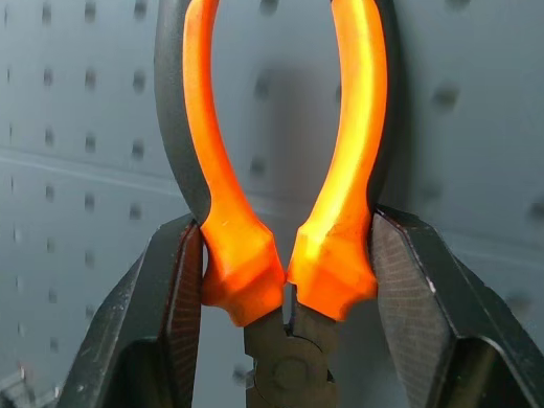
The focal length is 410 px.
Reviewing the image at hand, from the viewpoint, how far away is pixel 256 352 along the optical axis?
3.60 inches

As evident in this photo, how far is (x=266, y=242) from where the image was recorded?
0.088 metres

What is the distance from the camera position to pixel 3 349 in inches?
7.76

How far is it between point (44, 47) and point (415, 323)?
0.159 meters

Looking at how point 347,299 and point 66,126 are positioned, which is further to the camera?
point 66,126

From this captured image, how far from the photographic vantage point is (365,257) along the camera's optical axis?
0.303ft

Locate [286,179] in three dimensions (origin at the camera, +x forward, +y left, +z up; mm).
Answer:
(126, -4, 7)

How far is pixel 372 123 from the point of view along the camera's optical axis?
88 mm

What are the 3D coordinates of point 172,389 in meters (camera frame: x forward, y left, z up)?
(0.067, 0.016, -0.030)

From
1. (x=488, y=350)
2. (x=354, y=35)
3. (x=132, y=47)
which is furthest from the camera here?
(x=132, y=47)

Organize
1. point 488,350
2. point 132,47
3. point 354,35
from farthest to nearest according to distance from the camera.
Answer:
1. point 132,47
2. point 354,35
3. point 488,350

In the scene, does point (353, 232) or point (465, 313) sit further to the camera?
point (353, 232)

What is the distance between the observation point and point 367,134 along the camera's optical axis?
8.8 cm

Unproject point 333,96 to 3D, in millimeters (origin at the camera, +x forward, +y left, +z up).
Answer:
(114, -17, 30)

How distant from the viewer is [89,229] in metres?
0.160

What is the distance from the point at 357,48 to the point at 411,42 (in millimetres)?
24

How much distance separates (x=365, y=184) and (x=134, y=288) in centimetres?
5.1

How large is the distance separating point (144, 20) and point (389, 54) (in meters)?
0.085

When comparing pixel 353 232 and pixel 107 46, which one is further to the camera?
pixel 107 46

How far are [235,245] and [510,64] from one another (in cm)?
7.7

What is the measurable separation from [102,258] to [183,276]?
0.323ft

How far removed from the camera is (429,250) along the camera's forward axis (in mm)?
77

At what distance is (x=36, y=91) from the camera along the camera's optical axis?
157mm
